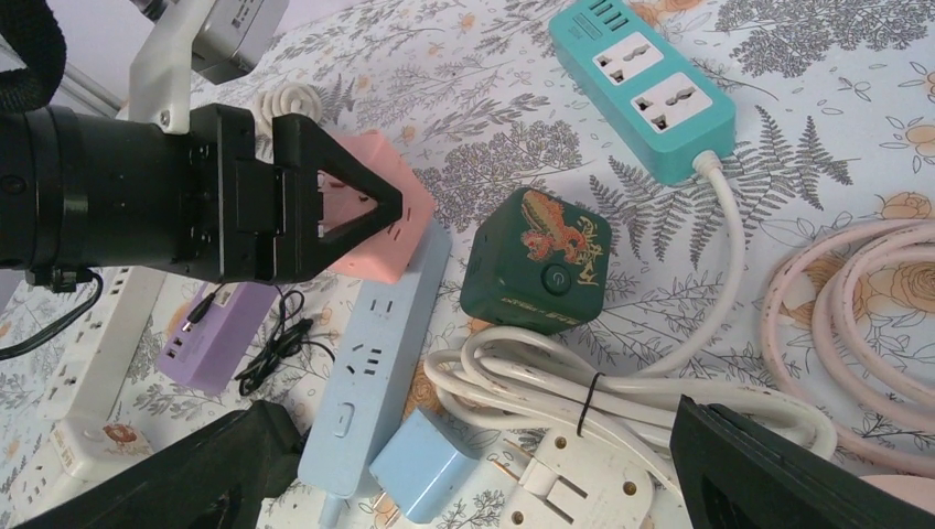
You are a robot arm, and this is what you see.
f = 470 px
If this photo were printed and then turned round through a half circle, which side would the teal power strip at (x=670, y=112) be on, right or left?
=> left
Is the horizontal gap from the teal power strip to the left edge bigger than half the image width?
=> yes
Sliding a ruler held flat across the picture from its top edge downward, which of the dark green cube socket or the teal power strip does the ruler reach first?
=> the teal power strip
